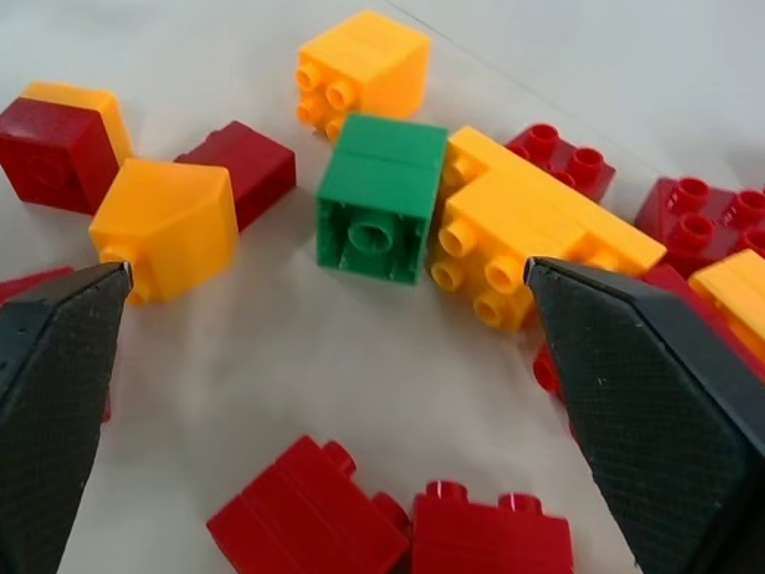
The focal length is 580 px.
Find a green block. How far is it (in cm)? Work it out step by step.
Location: (378, 187)
Endpoints: (361, 273), (392, 121)
Apparent span = √((392 − 361)² + (273 − 121)²) = 155 px
Real span ≈ 4.5 cm
Depth = focal length × real span / apparent span = 580 × 4.5 / 155 = 16.8 cm
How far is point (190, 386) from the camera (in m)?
0.15
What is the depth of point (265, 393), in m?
0.15
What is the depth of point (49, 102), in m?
0.18
